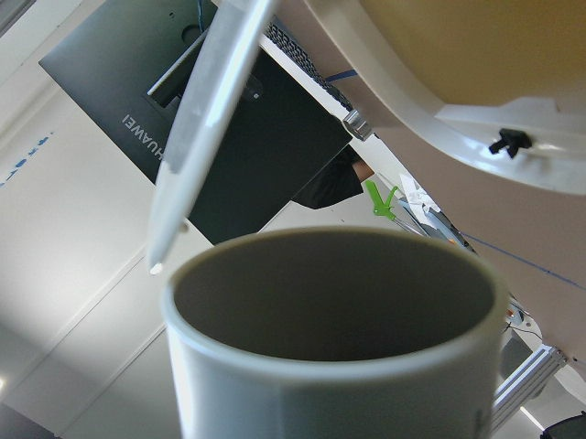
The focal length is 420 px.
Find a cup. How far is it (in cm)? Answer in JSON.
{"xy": [320, 333], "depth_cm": 15.3}
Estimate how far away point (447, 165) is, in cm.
61.9
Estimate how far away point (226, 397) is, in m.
0.083
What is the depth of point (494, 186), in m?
0.545
